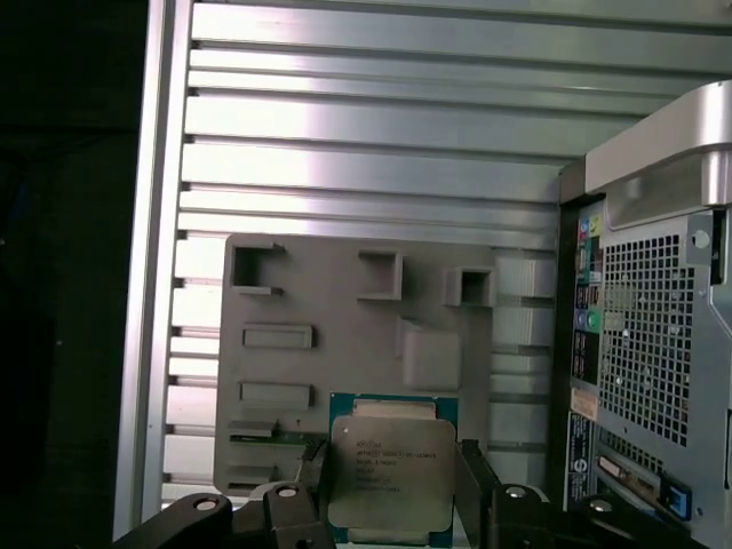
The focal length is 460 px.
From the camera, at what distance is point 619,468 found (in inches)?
12.12

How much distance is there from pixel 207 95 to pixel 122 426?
28.2cm

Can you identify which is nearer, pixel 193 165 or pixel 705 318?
pixel 705 318

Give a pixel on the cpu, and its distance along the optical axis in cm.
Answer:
(394, 469), 15.3 cm

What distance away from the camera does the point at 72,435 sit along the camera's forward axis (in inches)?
46.74

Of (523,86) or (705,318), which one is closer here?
(705,318)

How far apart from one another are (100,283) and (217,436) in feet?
3.38

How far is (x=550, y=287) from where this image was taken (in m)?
0.37

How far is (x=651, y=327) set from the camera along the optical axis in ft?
0.86

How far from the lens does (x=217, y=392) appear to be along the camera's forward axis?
1.187 ft

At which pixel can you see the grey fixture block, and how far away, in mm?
[355, 344], 364 mm

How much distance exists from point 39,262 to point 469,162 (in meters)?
1.26

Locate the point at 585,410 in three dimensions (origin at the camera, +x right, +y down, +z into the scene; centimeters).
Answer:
(16.1, 9.4, 32.9)

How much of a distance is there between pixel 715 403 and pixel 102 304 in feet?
4.30

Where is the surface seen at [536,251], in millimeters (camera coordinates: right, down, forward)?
(142, -25, 374)

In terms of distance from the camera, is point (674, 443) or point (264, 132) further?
point (264, 132)

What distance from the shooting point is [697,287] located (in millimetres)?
225

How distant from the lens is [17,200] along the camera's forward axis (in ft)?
3.91

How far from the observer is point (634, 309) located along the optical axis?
0.920 feet
